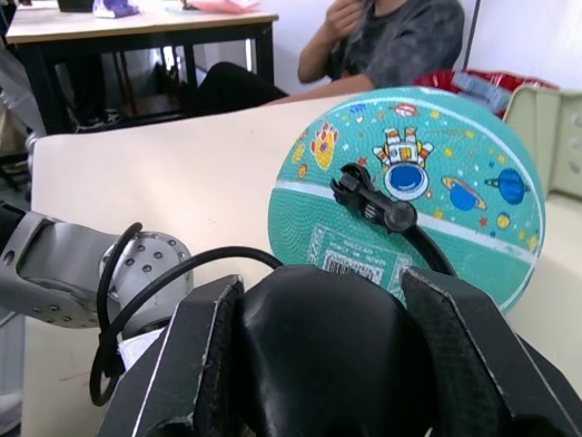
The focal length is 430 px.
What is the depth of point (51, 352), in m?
0.293
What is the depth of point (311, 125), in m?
0.263
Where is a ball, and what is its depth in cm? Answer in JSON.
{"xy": [431, 147], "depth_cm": 22.0}
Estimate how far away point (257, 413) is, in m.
0.072
